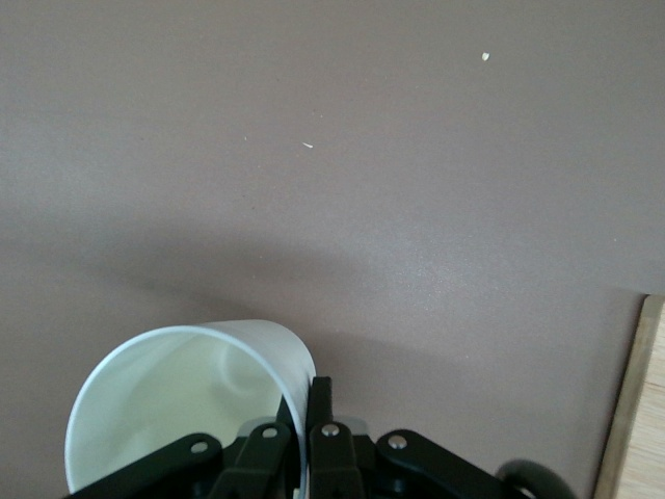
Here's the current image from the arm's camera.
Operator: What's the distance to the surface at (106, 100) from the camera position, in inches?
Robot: About 9.4in
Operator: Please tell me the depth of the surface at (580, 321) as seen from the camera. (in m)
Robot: About 0.238m
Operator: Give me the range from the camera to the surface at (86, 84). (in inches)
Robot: About 9.4in
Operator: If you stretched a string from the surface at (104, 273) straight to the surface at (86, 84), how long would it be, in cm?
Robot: About 11.4cm
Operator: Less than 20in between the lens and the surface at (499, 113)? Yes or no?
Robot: Yes
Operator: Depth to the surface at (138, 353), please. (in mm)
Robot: About 147mm
